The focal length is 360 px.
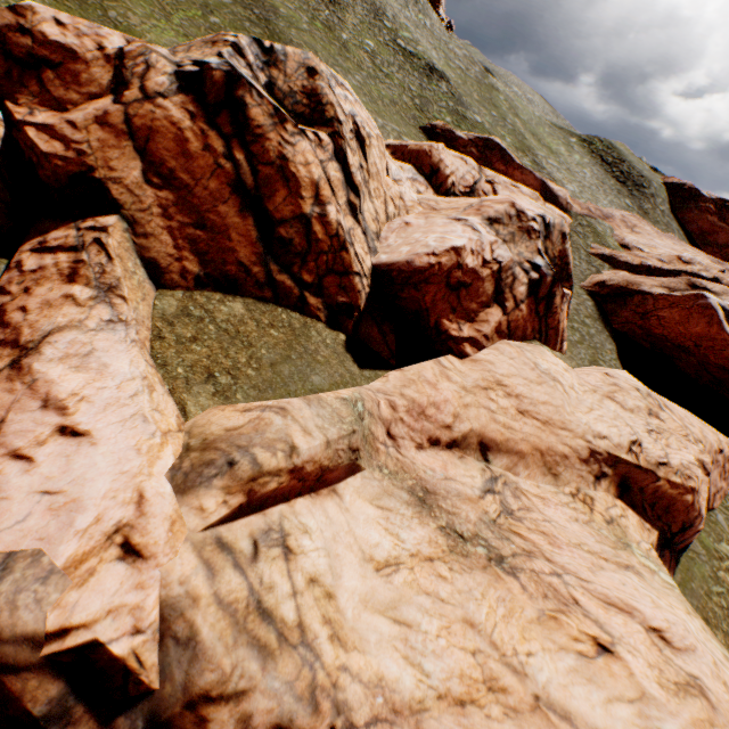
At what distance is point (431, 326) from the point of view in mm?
17984

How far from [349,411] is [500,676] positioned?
25.9 feet

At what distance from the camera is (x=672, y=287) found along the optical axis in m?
29.1

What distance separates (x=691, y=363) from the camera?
94.8 feet

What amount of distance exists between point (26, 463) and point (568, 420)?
19.1m

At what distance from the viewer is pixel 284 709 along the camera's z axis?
23.1 feet

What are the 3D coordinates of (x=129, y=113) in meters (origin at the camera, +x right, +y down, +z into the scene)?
(-8.40, -8.97, 13.02)

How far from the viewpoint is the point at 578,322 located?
28281mm

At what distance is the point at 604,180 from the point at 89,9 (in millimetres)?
60546

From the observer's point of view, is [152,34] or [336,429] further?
[152,34]

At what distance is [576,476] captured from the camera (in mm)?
15641

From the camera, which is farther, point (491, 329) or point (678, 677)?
point (491, 329)

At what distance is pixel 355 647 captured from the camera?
829cm

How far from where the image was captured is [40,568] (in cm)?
693

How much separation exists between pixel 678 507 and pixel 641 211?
54.2m

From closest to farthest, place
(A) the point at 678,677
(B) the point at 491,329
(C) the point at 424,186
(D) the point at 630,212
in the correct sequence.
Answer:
(A) the point at 678,677 → (B) the point at 491,329 → (C) the point at 424,186 → (D) the point at 630,212

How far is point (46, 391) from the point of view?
9625mm

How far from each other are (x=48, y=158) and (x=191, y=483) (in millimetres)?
12055

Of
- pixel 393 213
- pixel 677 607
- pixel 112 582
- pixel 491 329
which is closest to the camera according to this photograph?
pixel 112 582

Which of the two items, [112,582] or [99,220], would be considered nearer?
[112,582]

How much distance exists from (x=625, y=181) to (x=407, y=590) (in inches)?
2709

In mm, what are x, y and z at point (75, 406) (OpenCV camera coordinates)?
(-7526, 1084, 9500)

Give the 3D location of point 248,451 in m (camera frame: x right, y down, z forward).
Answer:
(-3.09, 2.33, 9.75)
